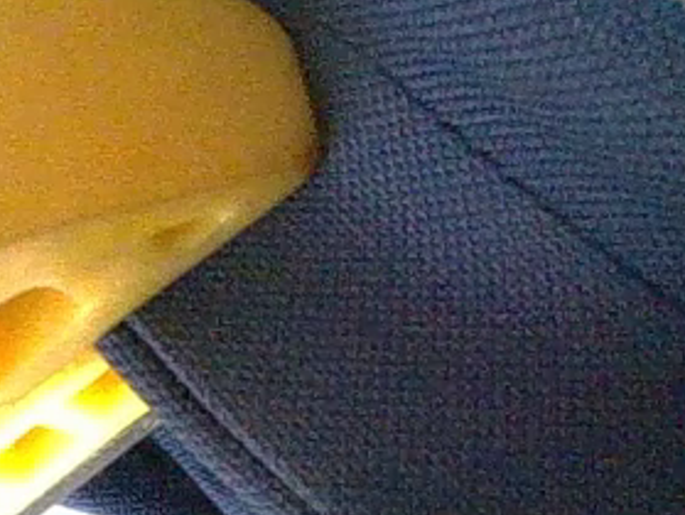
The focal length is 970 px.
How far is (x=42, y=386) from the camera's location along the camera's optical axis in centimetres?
8.4

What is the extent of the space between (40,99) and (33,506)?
0.052 m

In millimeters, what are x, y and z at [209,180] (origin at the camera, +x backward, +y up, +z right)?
(-76, 6, -10)

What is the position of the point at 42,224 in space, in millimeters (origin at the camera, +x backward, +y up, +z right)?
(-66, 2, -20)

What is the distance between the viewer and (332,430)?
0.263 feet

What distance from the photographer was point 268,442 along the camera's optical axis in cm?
8.1

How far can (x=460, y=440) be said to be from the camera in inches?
3.08

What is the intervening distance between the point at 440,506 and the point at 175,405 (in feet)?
0.079

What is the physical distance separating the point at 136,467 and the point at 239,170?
6.2 cm

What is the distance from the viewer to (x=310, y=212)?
85mm

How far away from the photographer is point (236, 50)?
8.2 cm

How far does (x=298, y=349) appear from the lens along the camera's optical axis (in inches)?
3.25

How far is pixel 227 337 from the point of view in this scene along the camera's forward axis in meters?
0.083

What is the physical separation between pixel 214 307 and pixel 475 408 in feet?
0.077

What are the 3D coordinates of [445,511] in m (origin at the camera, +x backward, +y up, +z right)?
(-0.077, -0.021, 0.008)

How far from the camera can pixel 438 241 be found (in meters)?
0.082
